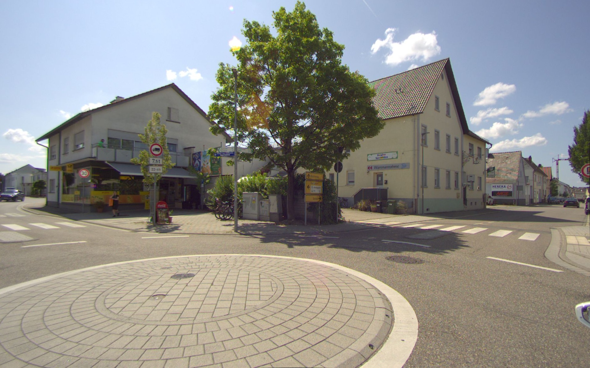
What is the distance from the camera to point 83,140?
22460 millimetres

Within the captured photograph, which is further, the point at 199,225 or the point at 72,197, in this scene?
the point at 72,197

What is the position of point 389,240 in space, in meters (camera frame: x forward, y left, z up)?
(9.40, -2.85, -1.62)

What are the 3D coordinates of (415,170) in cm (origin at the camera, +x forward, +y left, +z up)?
(2471, -969, 120)

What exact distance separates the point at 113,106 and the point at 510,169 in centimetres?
5958

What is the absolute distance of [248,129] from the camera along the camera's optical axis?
13.4 metres

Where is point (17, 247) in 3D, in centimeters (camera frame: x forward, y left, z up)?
(758, 701, -148)

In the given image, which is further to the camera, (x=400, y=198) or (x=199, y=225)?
(x=400, y=198)

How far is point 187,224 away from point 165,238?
423 centimetres

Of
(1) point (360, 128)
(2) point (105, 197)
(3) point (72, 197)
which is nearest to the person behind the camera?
(1) point (360, 128)

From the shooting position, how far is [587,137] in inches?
1083

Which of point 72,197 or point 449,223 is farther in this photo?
point 72,197

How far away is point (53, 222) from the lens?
13948 mm

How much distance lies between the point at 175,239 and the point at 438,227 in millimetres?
10535

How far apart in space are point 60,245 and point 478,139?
41329mm

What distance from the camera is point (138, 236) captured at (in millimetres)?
10097

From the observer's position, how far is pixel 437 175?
27.9m

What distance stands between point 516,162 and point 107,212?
6245 cm

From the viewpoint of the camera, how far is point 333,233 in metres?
11.5

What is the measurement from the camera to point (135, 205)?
939 inches

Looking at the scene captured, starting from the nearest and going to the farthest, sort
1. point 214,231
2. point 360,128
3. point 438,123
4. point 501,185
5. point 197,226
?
point 214,231
point 197,226
point 360,128
point 438,123
point 501,185

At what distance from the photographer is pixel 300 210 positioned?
16.5 m

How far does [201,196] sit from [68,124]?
1287 cm
